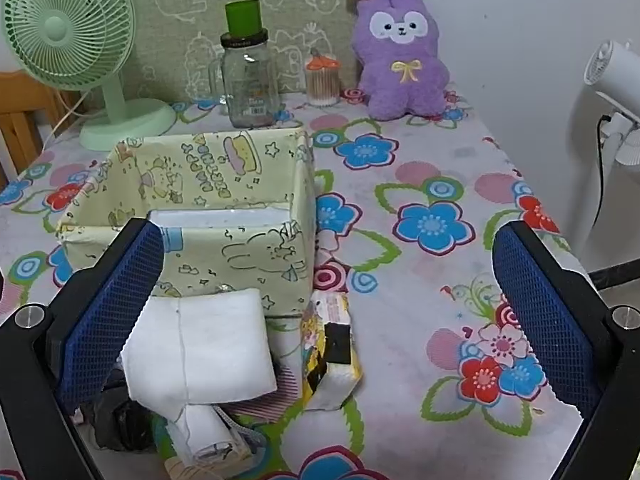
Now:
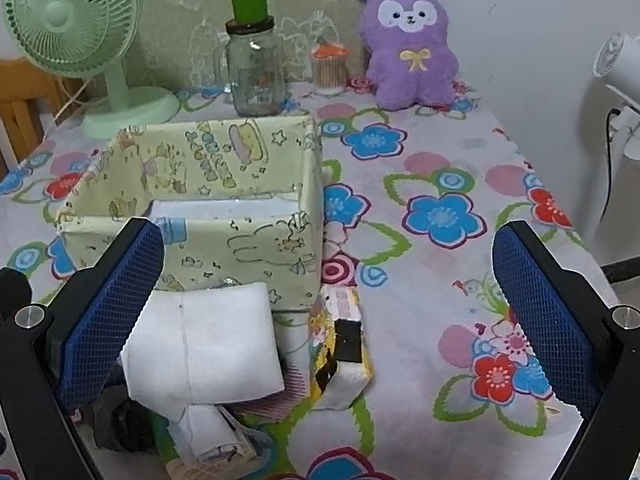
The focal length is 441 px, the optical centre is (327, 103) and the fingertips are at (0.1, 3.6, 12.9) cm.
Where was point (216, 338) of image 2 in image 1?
[212, 342]
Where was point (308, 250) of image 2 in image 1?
[300, 258]
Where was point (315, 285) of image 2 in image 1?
[307, 291]
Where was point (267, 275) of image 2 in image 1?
[261, 282]
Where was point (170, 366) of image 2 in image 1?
[167, 369]
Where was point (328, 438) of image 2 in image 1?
[319, 437]
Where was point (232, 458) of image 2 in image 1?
[227, 455]
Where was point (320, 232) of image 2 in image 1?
[312, 241]
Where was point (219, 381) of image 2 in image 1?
[215, 383]
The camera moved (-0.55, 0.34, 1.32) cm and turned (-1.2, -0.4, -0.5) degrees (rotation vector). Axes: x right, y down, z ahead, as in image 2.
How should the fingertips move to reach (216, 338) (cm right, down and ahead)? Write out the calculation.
In image 1: (212, 342)
Lens distortion: too large to triangulate
Estimated depth ≈ 21.7 cm
Right of the camera ≈ -6.2 cm
Down from the camera ≈ 13.3 cm
Offset = (right, down, depth) − fingertips = (-6.2, 13.3, 21.7) − (0.1, 3.6, 12.9) = (-6.3, 9.7, 8.8) cm
Between the fingers? no
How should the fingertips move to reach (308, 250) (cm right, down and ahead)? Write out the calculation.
In image 1: (300, 258)
Lens distortion: small
Corrected for the turn = (300, 258) rotated by (1.2, 0.4, 0.5) degrees = (302, 247)
Disparity in x = 302 − 308 = -6 px, too small to triangulate
Estimated depth ≈ 28.4 cm
Right of the camera ≈ -1.3 cm
Down from the camera ≈ 9.9 cm
Offset = (right, down, depth) − fingertips = (-1.3, 9.9, 28.4) − (0.1, 3.6, 12.9) = (-1.4, 6.3, 15.5) cm
Between the fingers? no
